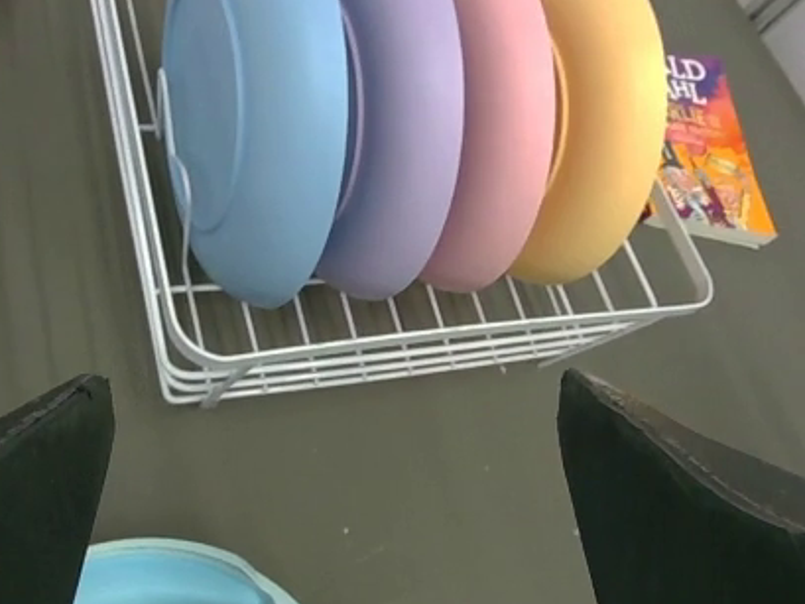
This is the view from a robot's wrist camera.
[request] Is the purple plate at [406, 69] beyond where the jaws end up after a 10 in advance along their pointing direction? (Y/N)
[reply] N.
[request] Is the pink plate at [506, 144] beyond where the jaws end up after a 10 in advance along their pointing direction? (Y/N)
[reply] N.
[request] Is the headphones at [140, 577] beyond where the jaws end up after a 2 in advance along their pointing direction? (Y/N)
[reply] N.
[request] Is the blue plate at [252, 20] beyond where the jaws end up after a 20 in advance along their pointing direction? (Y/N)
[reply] N.
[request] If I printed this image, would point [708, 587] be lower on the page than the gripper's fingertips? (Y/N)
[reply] Y.
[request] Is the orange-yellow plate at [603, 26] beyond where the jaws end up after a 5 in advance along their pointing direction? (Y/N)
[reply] Y.
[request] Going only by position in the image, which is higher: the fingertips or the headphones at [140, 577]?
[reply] The fingertips.
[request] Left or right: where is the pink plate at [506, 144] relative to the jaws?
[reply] right
